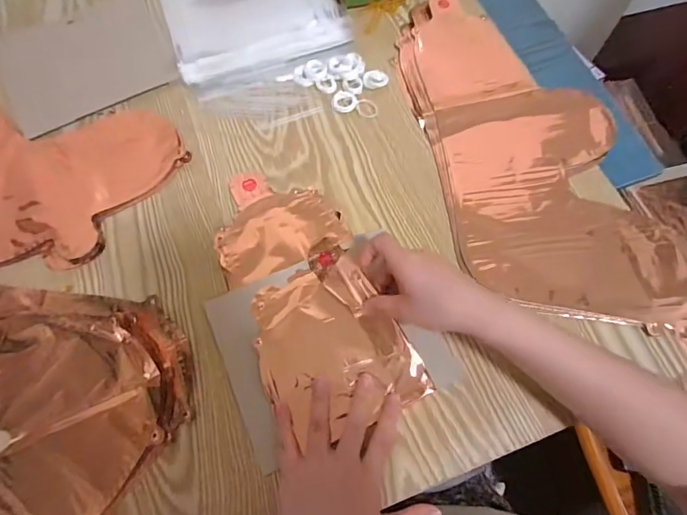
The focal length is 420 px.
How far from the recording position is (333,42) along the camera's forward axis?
52.8cm

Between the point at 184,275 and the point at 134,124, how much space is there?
0.20 meters

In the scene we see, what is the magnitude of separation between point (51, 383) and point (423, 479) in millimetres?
340

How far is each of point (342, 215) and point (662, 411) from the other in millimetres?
310

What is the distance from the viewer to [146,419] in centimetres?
36.8

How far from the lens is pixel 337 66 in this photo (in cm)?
50.6

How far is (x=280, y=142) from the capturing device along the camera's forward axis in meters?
0.48

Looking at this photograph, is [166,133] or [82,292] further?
[166,133]

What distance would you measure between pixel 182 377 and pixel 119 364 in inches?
2.36

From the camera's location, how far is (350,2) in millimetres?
542

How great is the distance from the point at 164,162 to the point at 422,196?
287 mm

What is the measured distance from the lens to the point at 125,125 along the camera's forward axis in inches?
19.21

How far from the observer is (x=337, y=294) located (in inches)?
15.93

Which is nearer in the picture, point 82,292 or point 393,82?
point 82,292

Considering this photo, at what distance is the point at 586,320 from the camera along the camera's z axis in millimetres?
400

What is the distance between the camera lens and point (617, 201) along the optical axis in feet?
1.46

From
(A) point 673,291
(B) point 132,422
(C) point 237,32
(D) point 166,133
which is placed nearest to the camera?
(B) point 132,422

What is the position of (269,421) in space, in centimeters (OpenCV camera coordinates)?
(-6.4, 14.3, 37.1)

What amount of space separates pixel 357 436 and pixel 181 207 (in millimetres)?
292

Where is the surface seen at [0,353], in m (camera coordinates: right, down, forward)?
(-0.318, 0.089, 0.393)

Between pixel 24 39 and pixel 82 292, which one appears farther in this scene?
pixel 24 39

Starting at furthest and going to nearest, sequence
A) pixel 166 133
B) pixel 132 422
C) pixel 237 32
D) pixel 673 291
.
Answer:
pixel 237 32
pixel 166 133
pixel 673 291
pixel 132 422

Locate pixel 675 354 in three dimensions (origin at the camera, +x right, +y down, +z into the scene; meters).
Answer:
(0.303, 0.088, 0.387)
